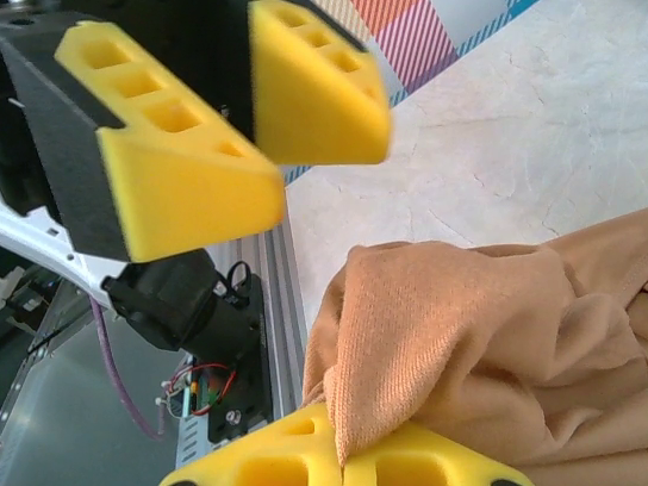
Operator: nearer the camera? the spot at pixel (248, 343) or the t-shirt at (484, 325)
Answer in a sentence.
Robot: Of the t-shirt at (484, 325) and the spot at pixel (248, 343), the one nearer the lens is the t-shirt at (484, 325).
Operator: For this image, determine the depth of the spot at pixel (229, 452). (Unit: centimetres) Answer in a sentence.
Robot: The spot at pixel (229, 452) sits 7.1 centimetres from the camera.
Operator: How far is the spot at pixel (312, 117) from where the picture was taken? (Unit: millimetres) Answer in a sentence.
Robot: Looking through the camera, the spot at pixel (312, 117) is about 149 millimetres away.
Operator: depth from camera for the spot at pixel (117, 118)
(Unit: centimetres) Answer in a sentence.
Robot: In this image, the depth of the spot at pixel (117, 118) is roughly 9.6 centimetres.
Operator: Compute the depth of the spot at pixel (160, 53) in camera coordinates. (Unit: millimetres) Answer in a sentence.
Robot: The spot at pixel (160, 53) has a depth from the camera of 154 millimetres.
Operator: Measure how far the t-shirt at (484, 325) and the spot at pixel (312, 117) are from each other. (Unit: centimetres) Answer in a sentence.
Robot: The t-shirt at (484, 325) and the spot at pixel (312, 117) sit about 9.3 centimetres from each other.
